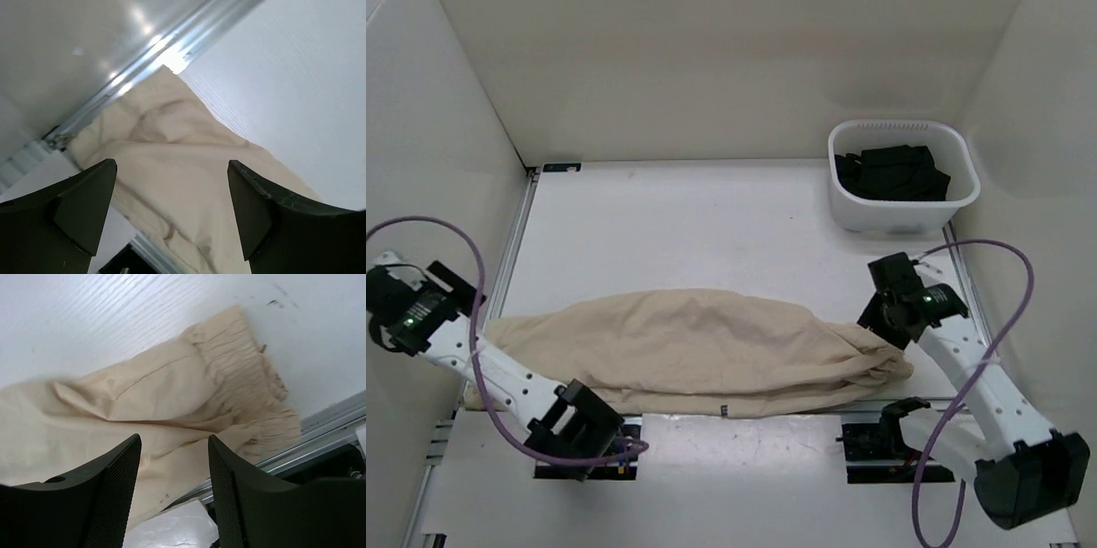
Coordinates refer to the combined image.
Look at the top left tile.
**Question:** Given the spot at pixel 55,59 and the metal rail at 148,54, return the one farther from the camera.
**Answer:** the metal rail at 148,54

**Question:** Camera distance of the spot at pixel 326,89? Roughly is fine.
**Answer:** around 41 centimeters

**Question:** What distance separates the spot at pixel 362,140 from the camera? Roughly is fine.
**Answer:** around 43 centimeters

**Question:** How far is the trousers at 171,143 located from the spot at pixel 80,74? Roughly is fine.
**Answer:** around 18 centimeters

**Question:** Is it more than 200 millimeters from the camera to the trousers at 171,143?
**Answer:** yes

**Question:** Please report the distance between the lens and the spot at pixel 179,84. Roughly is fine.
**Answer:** around 37 centimeters

